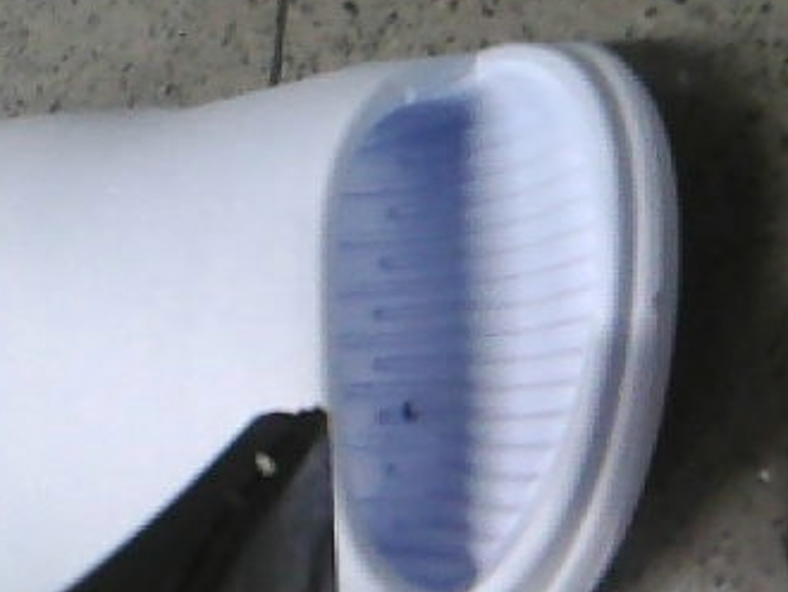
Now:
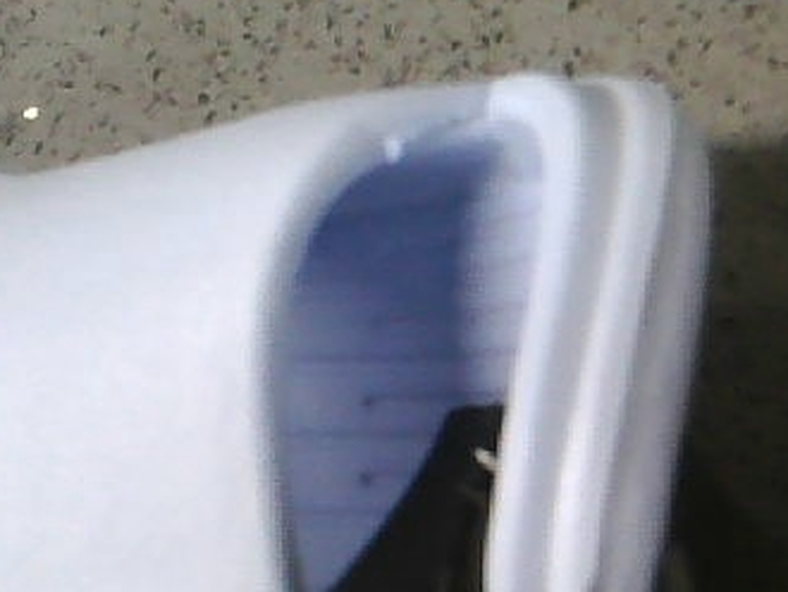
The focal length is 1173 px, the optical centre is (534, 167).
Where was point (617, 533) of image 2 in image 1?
moved
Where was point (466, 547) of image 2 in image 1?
on the gripper
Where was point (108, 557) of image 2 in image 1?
out of view
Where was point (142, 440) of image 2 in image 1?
out of view
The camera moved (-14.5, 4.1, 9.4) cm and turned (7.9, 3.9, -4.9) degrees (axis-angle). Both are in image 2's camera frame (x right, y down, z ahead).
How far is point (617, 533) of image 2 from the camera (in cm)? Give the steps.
In image 1: it moved, so can't triangulate
Depth ≈ 8.4 cm
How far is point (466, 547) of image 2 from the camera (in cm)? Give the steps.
In image 1: it moves with the camera, so can't triangulate
Depth ≈ 8.6 cm
